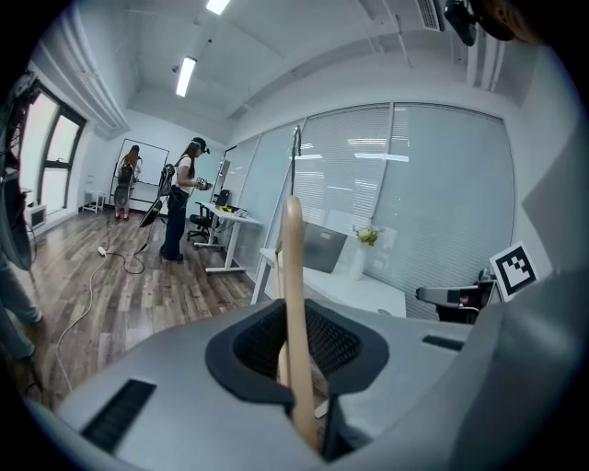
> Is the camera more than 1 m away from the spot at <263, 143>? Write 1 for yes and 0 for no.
1
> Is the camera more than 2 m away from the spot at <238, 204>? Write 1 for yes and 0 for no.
1
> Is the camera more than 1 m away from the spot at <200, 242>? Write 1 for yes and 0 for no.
1
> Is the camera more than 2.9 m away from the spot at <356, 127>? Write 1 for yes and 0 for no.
0
